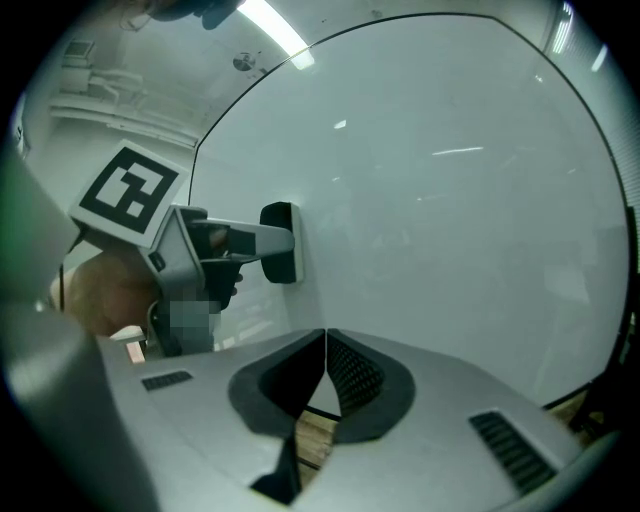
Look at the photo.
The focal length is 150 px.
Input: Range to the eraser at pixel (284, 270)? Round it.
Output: Estimated at 19 cm.
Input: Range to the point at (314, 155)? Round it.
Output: Estimated at 20 cm.
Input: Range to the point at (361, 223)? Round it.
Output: Estimated at 17 cm.
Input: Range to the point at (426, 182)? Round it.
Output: Estimated at 13 cm.
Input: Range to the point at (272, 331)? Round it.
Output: Estimated at 24 cm.
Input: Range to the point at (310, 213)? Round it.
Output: Estimated at 20 cm.
